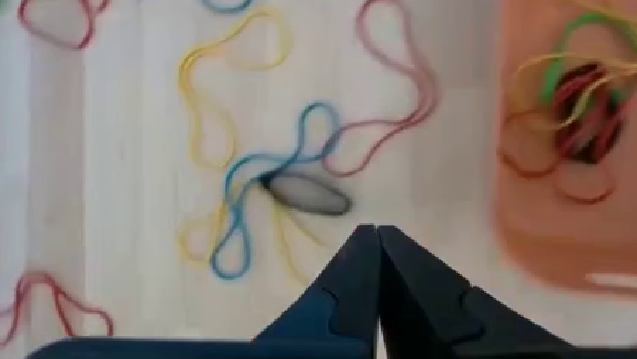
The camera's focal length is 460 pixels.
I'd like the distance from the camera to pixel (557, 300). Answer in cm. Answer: 27.3
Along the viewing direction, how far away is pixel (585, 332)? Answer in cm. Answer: 27.1
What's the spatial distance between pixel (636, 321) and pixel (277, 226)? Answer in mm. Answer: 221
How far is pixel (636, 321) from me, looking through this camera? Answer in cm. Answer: 26.5
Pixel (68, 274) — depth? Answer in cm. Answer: 33.9
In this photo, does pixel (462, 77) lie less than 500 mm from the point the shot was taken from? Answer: Yes.
